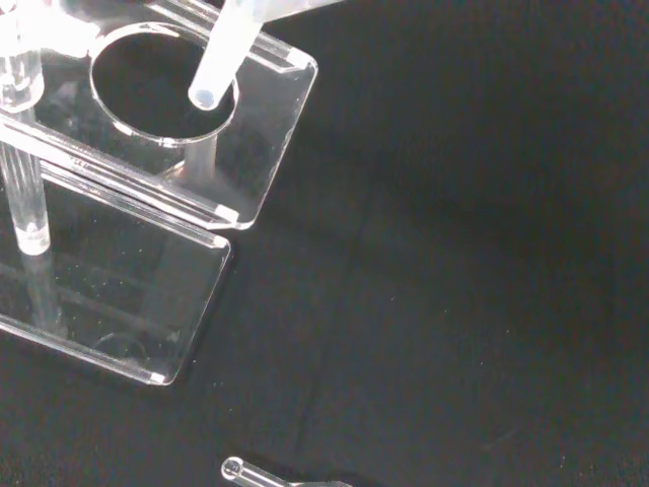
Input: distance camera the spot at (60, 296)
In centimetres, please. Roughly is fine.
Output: 34 cm.
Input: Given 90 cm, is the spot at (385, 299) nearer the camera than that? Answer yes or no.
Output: Yes.
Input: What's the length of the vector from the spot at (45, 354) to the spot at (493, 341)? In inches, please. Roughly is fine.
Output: 11 in.
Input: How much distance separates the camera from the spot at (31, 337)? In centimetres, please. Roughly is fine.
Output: 33 cm.
